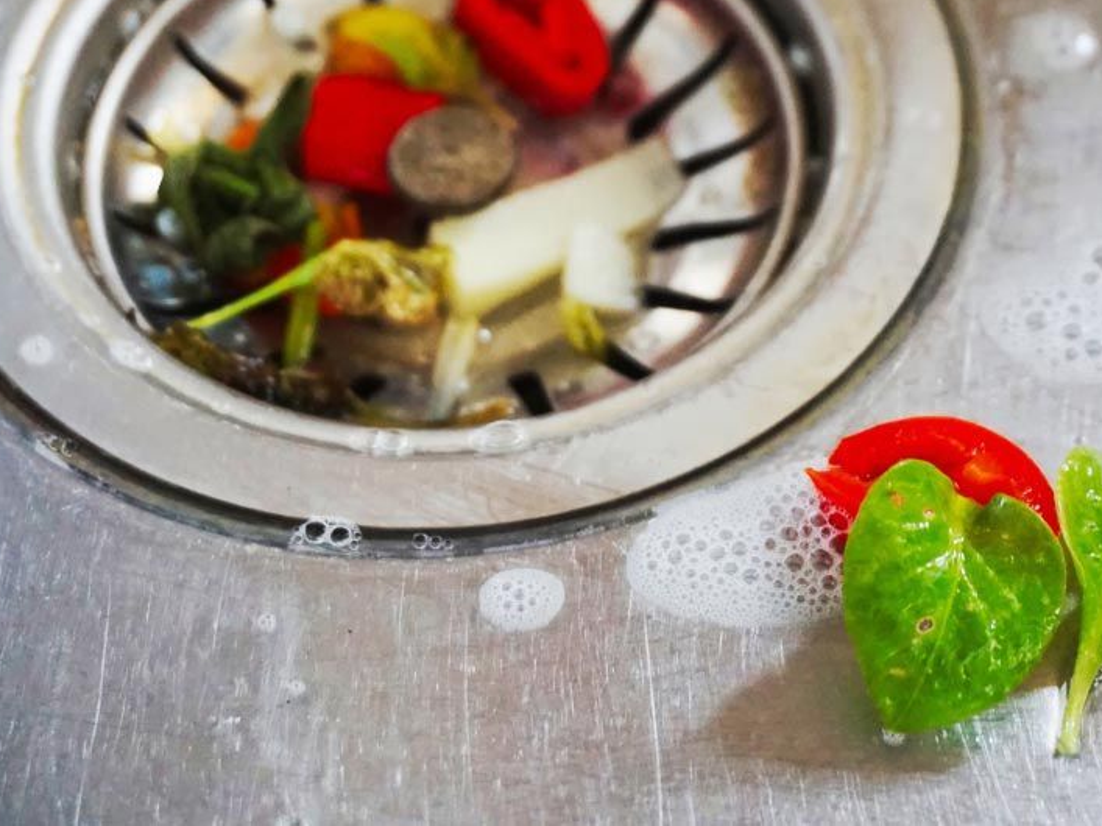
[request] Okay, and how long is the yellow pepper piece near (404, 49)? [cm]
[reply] 1.8 cm
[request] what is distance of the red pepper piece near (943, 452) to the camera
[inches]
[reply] 9.0 in
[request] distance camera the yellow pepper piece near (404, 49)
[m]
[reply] 0.269 m
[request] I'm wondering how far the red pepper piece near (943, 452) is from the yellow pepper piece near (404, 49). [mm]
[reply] 87 mm
